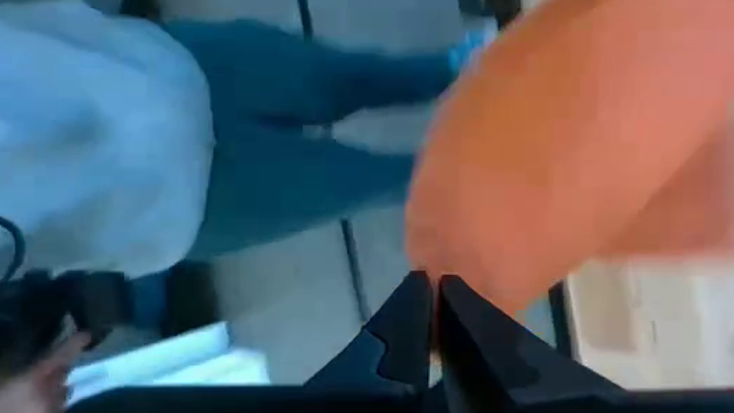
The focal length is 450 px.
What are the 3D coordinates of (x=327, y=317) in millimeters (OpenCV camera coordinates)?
(-170, 483, 1974)

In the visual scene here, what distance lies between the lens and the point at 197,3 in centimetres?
261.6

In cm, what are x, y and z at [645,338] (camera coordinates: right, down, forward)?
(22.1, 10.5, 34.2)

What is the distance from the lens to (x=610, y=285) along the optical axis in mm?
358

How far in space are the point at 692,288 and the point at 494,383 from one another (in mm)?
334

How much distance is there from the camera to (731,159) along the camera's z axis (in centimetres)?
28.4

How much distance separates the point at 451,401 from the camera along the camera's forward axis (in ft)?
0.281

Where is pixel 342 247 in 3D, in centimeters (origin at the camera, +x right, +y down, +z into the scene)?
(-9.4, 16.5, 182.2)

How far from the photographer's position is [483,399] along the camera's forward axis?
67 millimetres

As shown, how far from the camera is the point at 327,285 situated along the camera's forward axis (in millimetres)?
1942

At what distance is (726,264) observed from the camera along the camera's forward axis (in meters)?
0.294

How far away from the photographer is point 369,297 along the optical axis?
69.65 inches

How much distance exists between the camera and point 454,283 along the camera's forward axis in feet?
0.311

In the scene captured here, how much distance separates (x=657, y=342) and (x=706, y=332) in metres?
0.036

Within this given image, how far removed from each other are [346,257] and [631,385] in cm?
148.7
